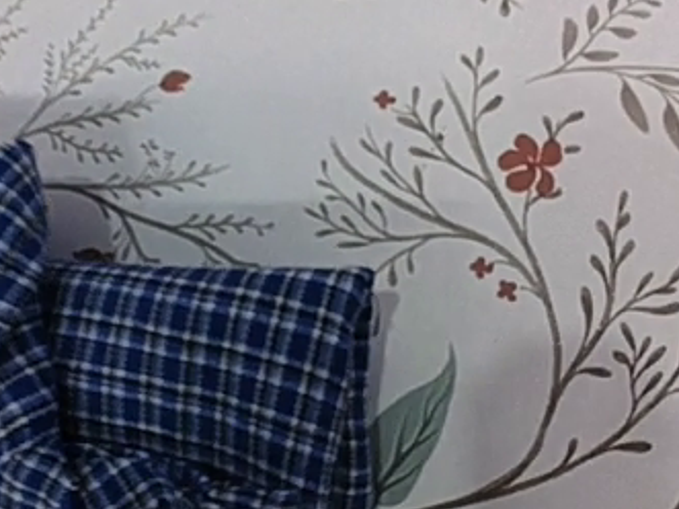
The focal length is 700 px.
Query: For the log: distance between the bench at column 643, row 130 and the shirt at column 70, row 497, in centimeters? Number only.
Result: 12.9
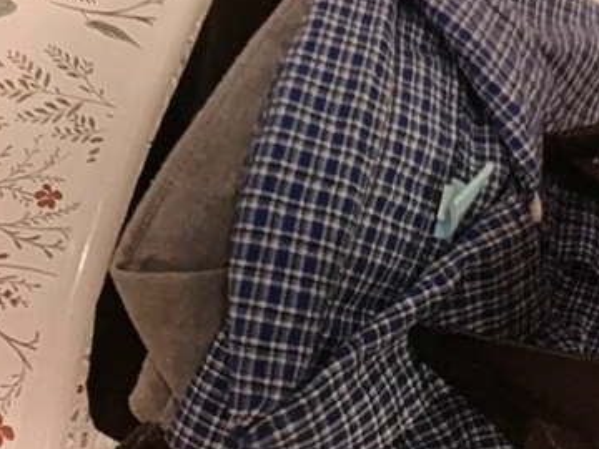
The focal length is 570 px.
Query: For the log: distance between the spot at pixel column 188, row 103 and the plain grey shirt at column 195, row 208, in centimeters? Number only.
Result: 6.3
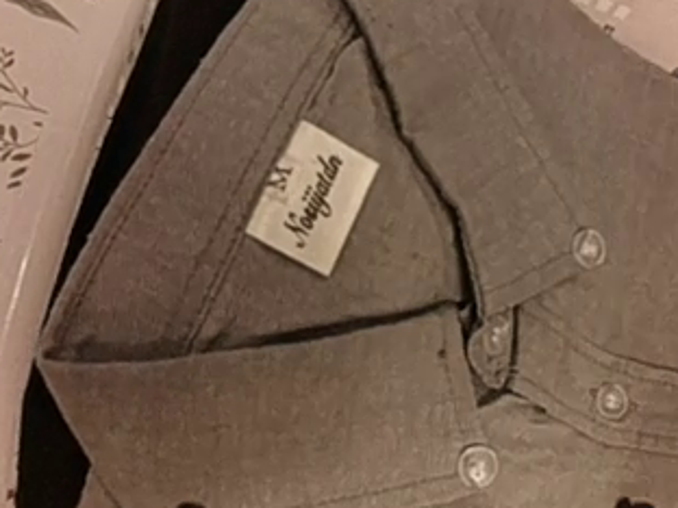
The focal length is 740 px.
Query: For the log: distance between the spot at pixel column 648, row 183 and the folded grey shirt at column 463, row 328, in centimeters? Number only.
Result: 10.6
